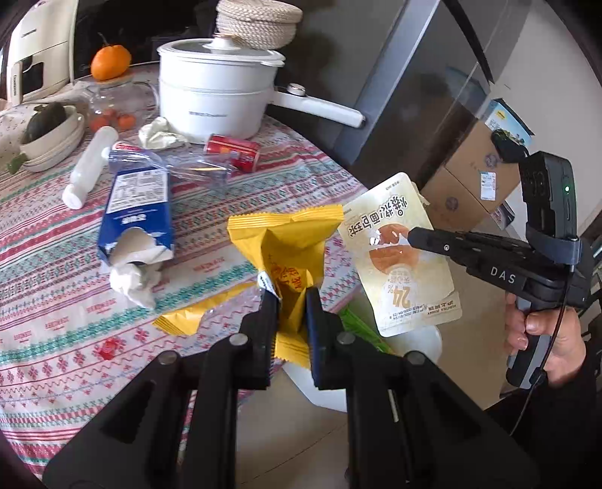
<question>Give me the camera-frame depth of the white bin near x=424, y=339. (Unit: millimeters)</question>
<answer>373 mm.</answer>
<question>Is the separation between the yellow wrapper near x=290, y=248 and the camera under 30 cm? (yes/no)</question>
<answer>Yes.</answer>
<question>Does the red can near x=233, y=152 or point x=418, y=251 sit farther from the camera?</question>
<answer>The red can near x=233, y=152.</answer>
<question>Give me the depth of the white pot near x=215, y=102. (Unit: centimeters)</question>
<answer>30.7 cm.</answer>
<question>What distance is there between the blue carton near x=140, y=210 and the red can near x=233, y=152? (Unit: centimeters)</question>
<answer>17.3 cm.</answer>
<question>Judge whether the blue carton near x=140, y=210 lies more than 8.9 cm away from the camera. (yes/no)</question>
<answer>Yes.</answer>
